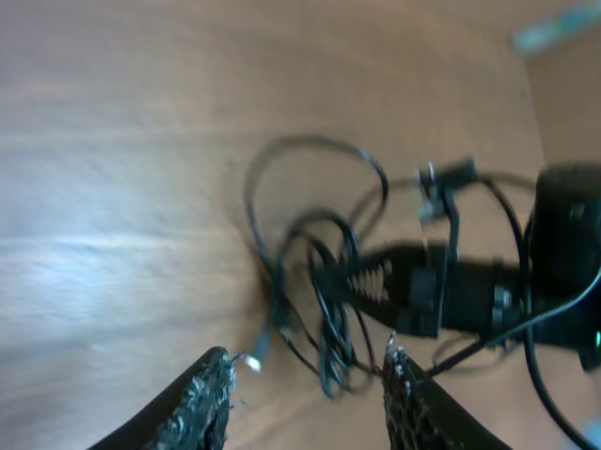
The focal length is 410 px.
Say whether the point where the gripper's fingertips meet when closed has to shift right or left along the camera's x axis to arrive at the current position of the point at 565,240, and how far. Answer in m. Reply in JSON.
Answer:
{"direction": "right", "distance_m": 0.156}

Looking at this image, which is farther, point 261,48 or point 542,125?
point 542,125

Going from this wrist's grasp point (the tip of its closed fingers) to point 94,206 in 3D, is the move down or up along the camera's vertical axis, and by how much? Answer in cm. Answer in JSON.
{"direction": "up", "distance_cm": 4.8}

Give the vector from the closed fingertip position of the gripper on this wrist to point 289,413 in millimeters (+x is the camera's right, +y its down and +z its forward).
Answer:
(-12, 146, 292)

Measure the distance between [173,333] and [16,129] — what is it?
7.49 inches

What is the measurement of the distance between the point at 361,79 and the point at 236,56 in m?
0.188

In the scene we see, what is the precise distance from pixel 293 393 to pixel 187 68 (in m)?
0.326

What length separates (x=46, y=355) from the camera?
0.282 meters

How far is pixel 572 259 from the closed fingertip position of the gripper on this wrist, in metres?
0.214

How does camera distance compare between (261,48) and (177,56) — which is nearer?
(177,56)

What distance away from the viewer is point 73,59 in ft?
1.069

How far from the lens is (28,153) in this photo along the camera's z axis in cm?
29.6

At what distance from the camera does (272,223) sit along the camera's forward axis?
0.412m

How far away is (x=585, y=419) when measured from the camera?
0.763 metres

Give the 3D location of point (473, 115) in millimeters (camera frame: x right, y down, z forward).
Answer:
(306, -193, 705)

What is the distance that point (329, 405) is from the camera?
16.38 inches

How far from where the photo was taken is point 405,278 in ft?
0.932

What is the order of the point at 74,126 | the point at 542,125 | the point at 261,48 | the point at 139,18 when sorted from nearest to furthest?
the point at 74,126, the point at 139,18, the point at 261,48, the point at 542,125

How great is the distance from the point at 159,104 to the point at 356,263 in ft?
0.724

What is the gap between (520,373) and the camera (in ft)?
2.128

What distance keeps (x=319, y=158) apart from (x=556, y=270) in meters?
0.279

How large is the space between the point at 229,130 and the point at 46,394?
26.2cm

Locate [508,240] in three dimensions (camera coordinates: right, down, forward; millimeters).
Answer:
(369, 28, 704)

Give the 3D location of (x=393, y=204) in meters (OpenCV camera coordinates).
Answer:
(0.123, -0.027, 0.531)

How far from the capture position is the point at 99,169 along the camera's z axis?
0.324 meters

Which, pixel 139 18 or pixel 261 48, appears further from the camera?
pixel 261 48

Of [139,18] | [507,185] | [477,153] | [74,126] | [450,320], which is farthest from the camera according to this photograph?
[507,185]
